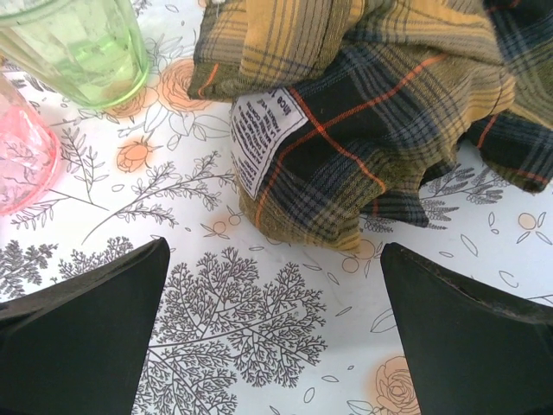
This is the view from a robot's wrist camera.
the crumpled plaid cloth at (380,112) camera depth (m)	0.128
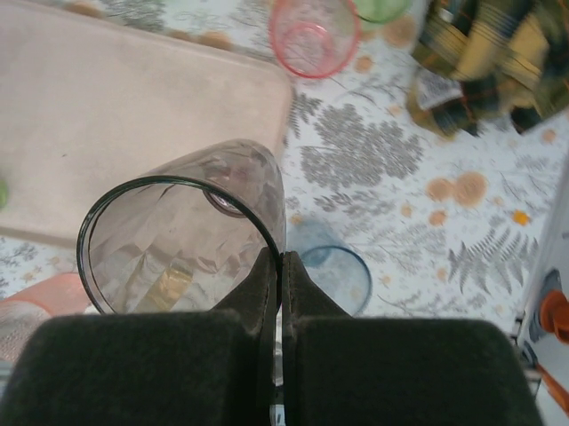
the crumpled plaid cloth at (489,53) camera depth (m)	0.335
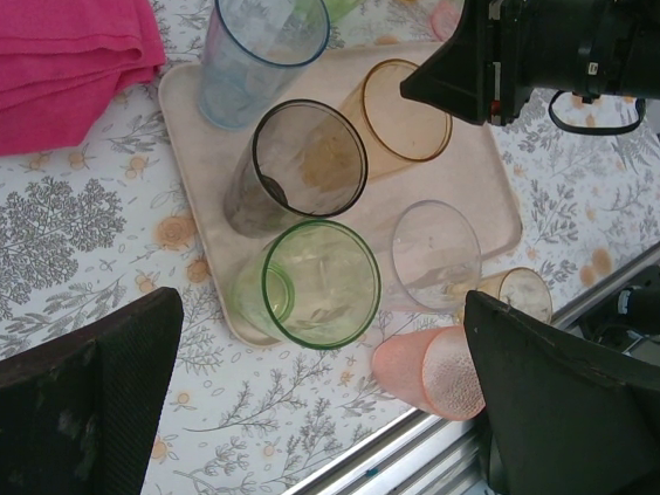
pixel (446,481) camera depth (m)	0.476
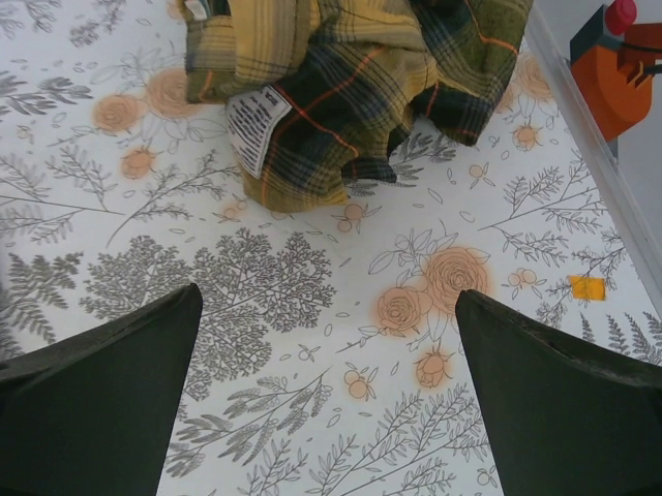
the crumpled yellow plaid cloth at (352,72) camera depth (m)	0.208
